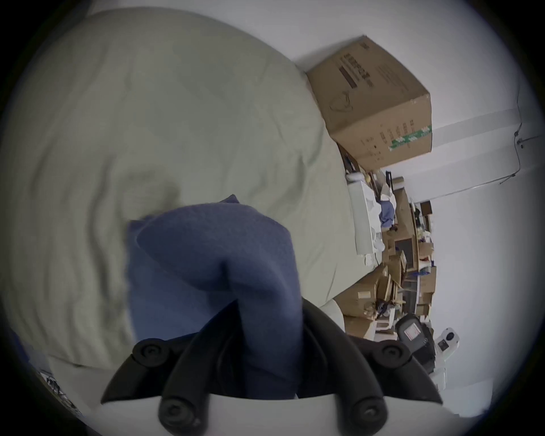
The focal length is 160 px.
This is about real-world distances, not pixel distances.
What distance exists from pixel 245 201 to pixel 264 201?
4.3cm

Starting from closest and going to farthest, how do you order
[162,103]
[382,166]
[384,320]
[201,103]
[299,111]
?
[162,103] < [201,103] < [299,111] < [382,166] < [384,320]

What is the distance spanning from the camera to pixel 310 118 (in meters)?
0.528

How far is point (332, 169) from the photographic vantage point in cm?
53.5

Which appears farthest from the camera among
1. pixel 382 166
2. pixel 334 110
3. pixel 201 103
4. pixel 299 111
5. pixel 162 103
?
pixel 382 166

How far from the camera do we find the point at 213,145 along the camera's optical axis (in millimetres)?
240

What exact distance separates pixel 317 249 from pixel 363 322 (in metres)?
1.133

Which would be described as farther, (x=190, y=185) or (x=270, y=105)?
(x=270, y=105)

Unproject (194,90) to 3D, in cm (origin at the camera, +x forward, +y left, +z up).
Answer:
(22.7, 15.4, 25.3)

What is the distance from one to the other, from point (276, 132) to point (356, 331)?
1371 mm

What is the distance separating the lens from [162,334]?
0.429 feet

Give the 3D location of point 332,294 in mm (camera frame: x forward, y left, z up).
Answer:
(385, -160, -203)

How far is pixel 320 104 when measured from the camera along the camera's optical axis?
66.9 centimetres

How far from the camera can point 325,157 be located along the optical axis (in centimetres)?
51.6

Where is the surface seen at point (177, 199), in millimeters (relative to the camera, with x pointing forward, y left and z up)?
(189, 125, 26)

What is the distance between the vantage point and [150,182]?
0.166 meters

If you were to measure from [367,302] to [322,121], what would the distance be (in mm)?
1224

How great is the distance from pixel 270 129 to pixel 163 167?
26.3 cm

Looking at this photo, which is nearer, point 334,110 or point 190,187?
point 190,187

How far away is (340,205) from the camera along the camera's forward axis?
50.7 cm

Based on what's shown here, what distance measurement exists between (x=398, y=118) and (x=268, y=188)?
0.661 metres

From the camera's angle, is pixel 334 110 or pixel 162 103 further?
pixel 334 110

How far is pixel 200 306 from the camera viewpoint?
0.171 metres
